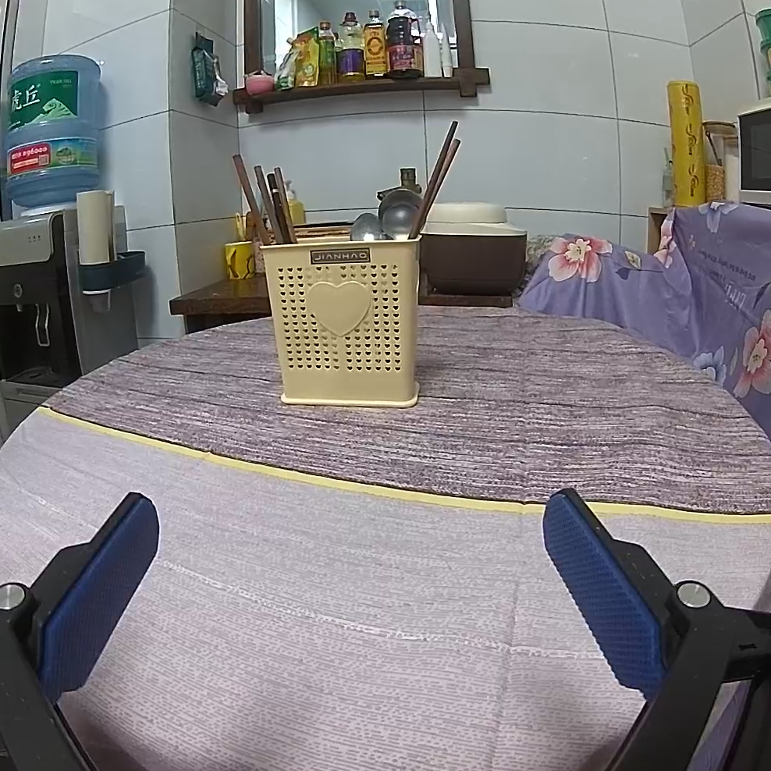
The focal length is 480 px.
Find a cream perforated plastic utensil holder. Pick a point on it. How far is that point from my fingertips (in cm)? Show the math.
Where the fingertips would meet: pixel (355, 489), depth ≈ 12.9 cm
Cream perforated plastic utensil holder: pixel (342, 300), depth ≈ 42.4 cm
Forward = object depth − fingertip depth = 42.4 − 12.9 = 29.5 cm
Right of the fingertips ≈ -0.8 cm
Down from the fingertips ≈ -8.7 cm
Distance = √(forward² + right² + down²) = √(29.5² + (-0.8)² + (-8.7)²) = 30.8 cm
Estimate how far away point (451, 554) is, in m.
0.248
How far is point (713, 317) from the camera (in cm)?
82.5
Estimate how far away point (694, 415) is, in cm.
36.5
